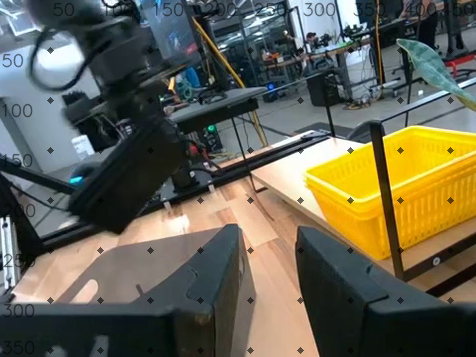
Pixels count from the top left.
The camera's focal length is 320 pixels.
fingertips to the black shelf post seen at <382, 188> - 16.0 centimeters
